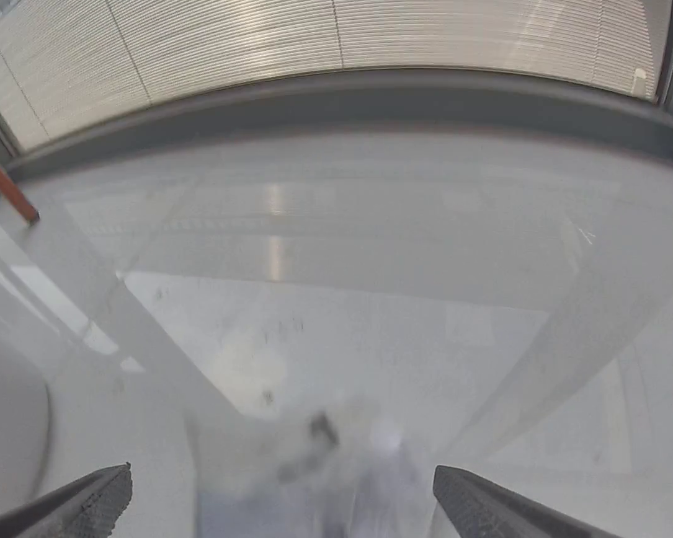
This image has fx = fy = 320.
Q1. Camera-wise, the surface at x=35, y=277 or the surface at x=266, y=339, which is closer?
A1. The surface at x=266, y=339, it seems.

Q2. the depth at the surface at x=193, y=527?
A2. Around 10.5 centimetres.

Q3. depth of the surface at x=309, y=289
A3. Looks like 20.6 centimetres.

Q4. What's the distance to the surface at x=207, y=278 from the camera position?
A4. Estimated at 22.3 centimetres.

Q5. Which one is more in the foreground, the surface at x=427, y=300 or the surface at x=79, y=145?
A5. The surface at x=427, y=300 is closer to the camera.

